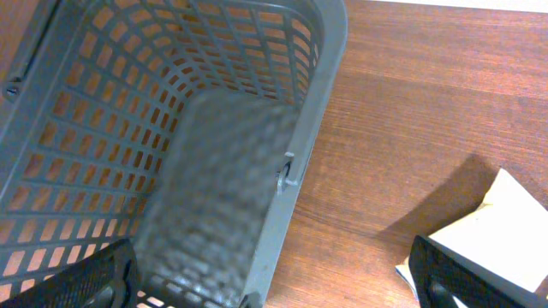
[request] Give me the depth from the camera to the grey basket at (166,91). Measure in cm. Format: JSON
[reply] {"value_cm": 45.8}
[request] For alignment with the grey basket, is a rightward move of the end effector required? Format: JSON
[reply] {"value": false}
